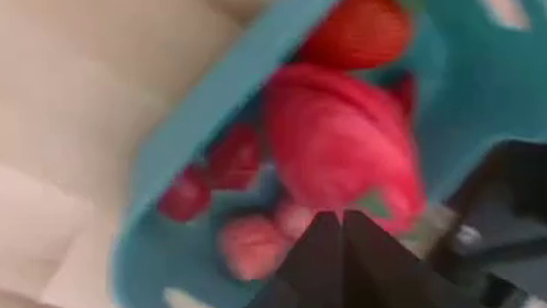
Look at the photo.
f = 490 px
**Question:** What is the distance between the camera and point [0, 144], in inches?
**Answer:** approximately 6.5 inches

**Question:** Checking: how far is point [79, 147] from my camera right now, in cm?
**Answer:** approximately 17.5 centimeters

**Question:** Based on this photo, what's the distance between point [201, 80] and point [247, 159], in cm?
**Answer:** approximately 3.3 centimeters

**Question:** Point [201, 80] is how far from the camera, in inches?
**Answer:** approximately 6.9 inches

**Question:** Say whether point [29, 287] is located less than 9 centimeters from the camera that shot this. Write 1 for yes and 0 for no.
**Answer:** 0

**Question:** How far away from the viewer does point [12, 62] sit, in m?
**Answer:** approximately 0.158 meters

